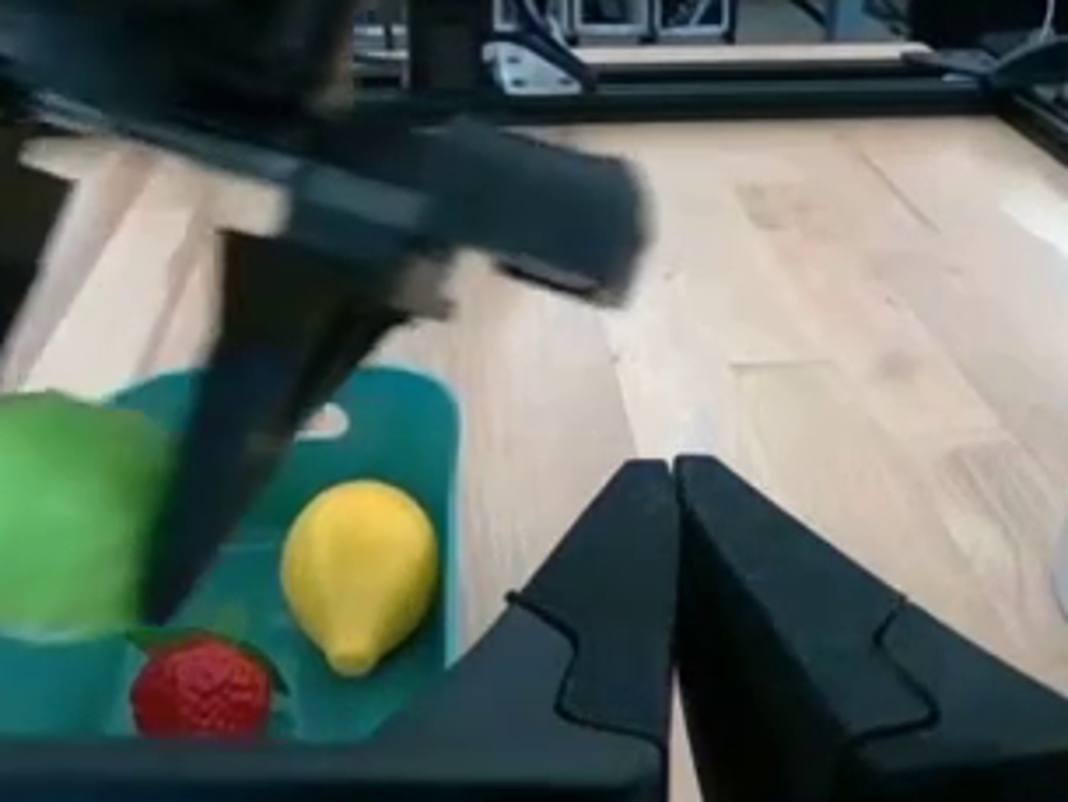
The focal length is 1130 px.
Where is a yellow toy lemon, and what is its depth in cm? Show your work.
Location: (358, 565)
Endpoints: (303, 624), (419, 508)
Size in the image = sqrt((419 - 303)^2 + (624 - 508)^2) = 164 px
Actual size: about 4.4 cm
Distance from the camera = focal length * actual size / size in the image = 1130 * 4.4 / 164 = 30.3 cm
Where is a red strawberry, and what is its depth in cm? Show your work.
Location: (204, 688)
Endpoints: (131, 688), (274, 688)
Size in the image = 274 - 131 = 143 px
Actual size: about 3.6 cm
Distance from the camera = focal length * actual size / size in the image = 1130 * 3.6 / 143 = 28.4 cm
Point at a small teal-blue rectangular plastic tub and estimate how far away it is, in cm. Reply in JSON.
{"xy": [26, 691], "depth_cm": 27.7}
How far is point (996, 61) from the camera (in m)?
0.811
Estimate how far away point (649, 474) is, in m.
0.101
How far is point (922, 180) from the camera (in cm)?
67.3
